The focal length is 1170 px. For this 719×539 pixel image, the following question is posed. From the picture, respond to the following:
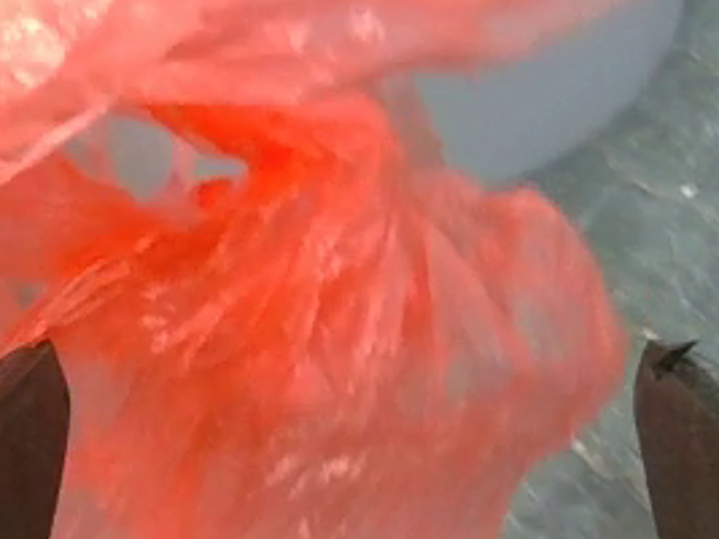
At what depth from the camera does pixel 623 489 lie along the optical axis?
327mm

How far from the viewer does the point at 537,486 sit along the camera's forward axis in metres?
0.337

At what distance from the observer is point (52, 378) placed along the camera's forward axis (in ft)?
0.466

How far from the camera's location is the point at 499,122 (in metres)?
0.394

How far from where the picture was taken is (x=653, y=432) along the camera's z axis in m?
0.145

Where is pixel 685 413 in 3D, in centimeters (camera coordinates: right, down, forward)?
(3.6, 1.6, 12.9)

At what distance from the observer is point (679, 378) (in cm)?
13.2

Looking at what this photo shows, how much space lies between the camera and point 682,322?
0.352 meters

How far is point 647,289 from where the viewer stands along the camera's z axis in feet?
1.193

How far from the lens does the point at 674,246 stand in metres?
0.370
